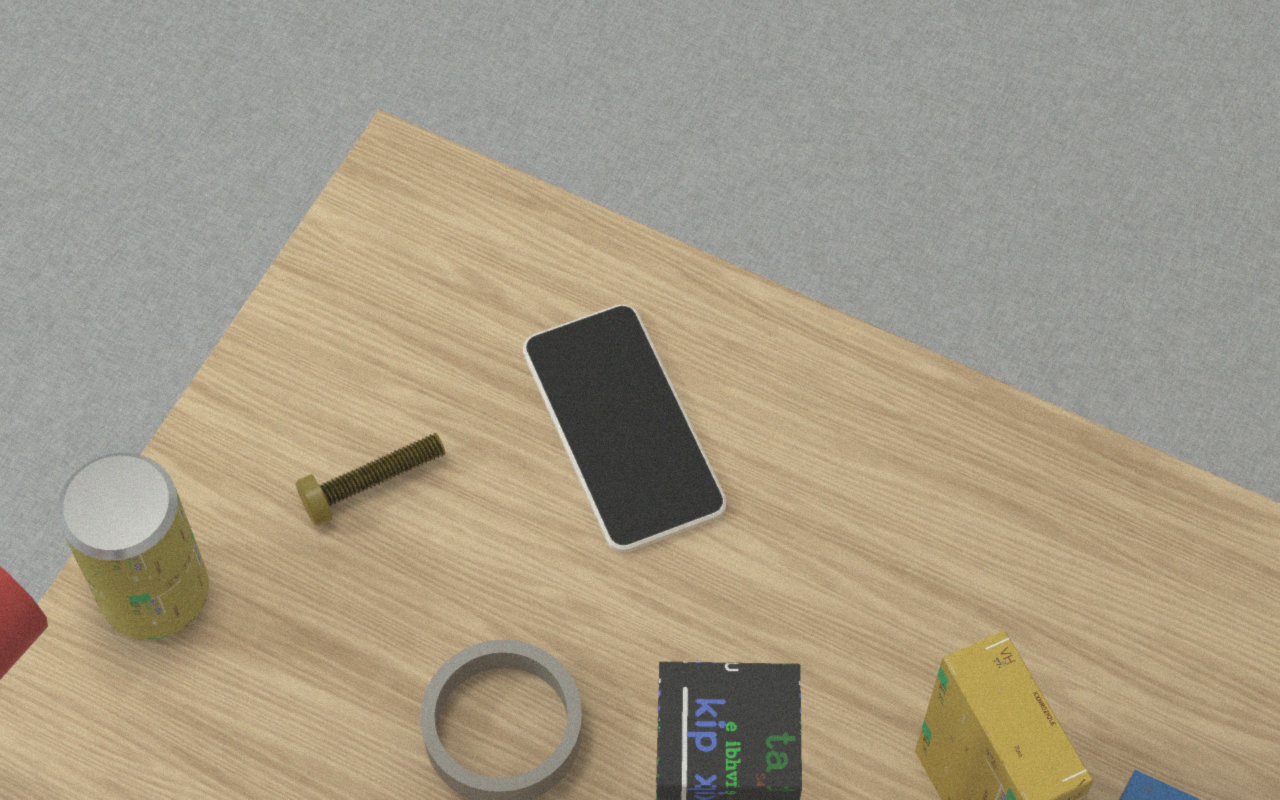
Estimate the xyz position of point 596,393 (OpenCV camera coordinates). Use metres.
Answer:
(-0.027, -0.004, 1.498)

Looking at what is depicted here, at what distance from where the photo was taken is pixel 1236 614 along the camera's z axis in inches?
56.61

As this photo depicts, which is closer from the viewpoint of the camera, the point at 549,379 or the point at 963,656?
the point at 963,656

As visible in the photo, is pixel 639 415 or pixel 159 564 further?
pixel 639 415

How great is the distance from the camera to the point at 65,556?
247.2cm

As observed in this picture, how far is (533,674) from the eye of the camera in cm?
141.8

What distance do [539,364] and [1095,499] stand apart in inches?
13.85

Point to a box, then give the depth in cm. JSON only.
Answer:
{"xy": [729, 731], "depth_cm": 119.0}

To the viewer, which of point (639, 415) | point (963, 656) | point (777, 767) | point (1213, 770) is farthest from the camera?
point (639, 415)

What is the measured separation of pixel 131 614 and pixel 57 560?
3.682ft

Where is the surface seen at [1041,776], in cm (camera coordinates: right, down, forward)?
(20.6, 19.3, 123.9)

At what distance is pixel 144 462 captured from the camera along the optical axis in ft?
4.42

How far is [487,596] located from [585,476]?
0.314ft

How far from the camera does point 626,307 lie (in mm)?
1528

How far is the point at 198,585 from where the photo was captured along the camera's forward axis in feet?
4.63

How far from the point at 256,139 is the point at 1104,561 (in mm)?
1500

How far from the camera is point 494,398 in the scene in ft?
4.94

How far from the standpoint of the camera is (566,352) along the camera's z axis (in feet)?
4.96

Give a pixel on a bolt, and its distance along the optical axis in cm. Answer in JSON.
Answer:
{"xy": [364, 477], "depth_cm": 145.7}
